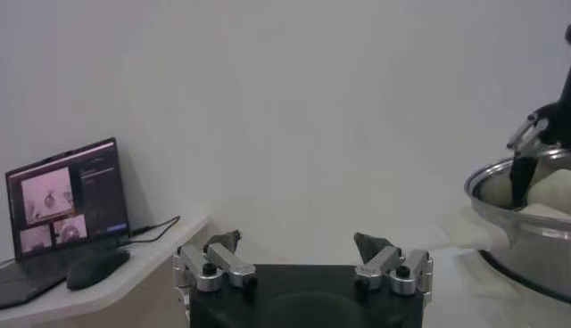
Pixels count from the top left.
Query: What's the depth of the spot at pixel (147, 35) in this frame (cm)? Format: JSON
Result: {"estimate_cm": 69.0}
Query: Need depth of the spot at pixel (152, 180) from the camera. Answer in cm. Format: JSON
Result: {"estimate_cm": 72.8}
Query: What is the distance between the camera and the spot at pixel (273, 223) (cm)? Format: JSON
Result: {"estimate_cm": 69.2}
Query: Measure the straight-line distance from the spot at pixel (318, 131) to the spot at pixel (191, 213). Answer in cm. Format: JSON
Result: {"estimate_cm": 36.4}
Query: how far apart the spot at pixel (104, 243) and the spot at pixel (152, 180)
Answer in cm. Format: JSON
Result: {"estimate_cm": 17.5}
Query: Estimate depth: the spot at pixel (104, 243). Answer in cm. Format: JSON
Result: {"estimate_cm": 66.6}
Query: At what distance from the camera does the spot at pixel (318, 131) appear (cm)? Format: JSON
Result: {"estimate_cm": 65.0}
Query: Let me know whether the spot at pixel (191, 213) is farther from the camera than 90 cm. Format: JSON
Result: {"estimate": false}
